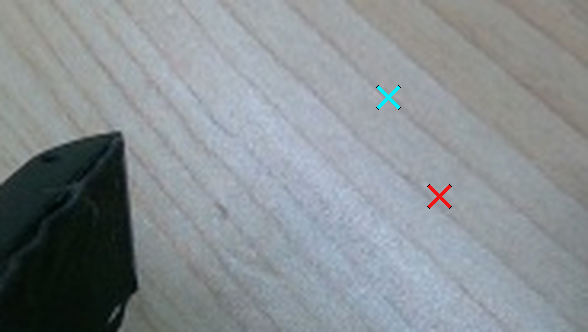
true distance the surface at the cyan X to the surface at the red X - 2.1 centimetres
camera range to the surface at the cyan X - 12.6 centimetres
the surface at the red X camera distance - 11.7 centimetres
